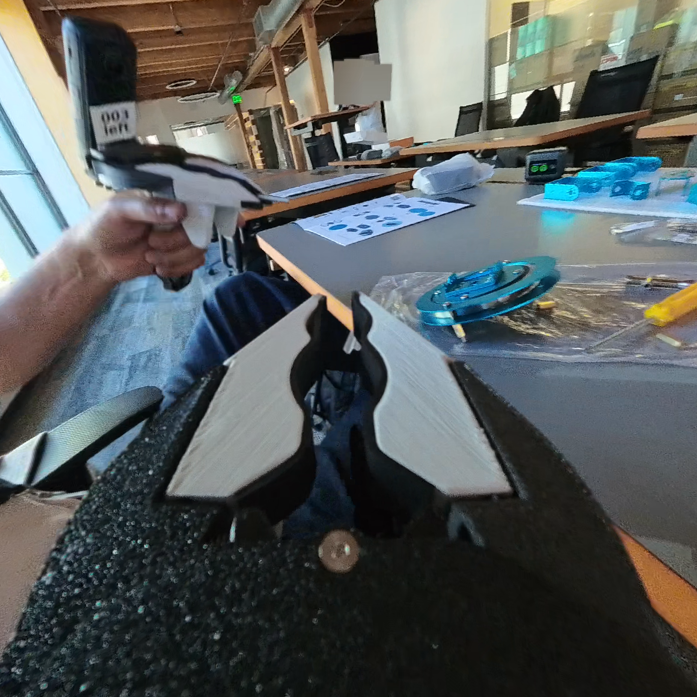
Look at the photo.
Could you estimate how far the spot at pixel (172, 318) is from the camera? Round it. The spot at pixel (172, 318) sits 251 centimetres from the camera.
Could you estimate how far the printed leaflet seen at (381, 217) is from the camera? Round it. The printed leaflet seen at (381, 217) sits 72 centimetres from the camera.
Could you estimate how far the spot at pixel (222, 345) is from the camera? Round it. The spot at pixel (222, 345) sits 55 centimetres from the camera.
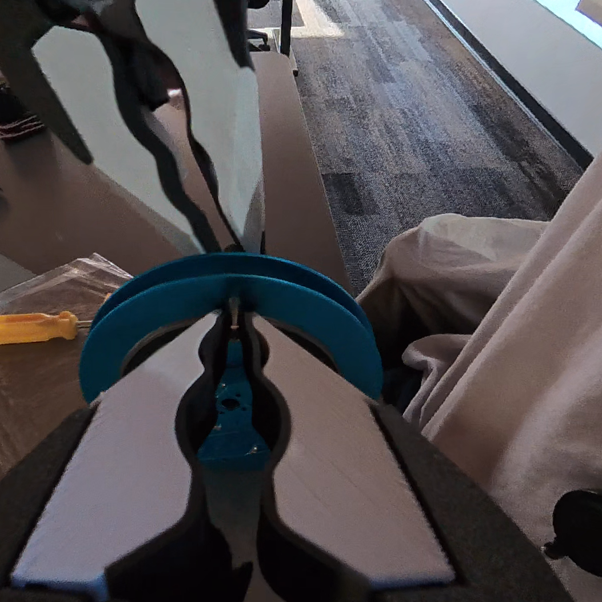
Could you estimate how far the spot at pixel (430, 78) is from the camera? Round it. The spot at pixel (430, 78) sits 250 centimetres from the camera.
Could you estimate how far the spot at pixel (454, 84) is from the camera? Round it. The spot at pixel (454, 84) sits 245 centimetres from the camera.
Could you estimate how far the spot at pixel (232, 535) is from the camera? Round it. The spot at pixel (232, 535) sits 20 centimetres from the camera.
